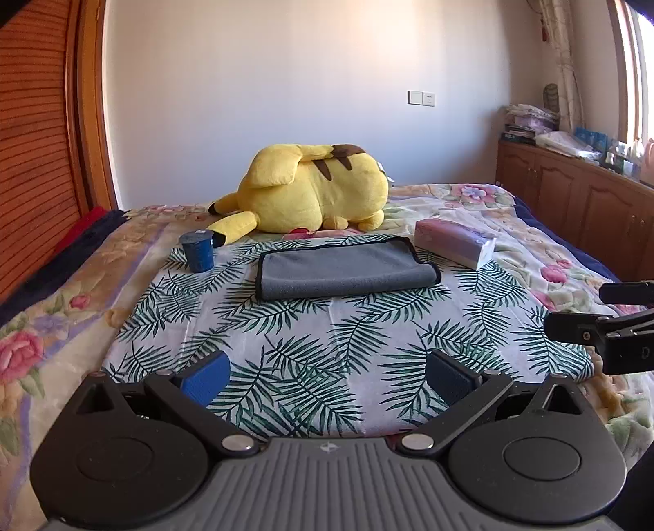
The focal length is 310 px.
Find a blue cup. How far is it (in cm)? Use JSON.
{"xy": [198, 251], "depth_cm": 51.8}
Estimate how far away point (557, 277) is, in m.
0.553
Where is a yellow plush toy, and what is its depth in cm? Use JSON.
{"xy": [315, 192], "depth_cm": 73.0}
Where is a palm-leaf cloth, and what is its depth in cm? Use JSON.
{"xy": [311, 351], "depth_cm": 36.3}
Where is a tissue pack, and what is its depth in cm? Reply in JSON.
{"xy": [456, 243], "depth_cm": 55.3}
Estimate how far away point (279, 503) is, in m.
0.043
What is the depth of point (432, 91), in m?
1.490
